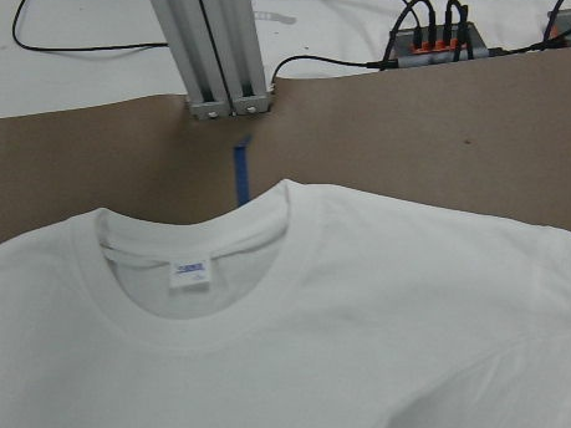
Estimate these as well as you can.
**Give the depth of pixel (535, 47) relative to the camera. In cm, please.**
About 57.7 centimeters.

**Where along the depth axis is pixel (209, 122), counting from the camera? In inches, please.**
About 19.0 inches.

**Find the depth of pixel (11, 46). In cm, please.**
About 66.8 centimeters.

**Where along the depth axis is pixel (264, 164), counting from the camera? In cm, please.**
About 46.5 centimeters.

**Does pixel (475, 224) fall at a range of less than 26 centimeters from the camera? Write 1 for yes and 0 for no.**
0

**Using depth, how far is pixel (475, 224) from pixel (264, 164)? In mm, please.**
About 171 millimeters.

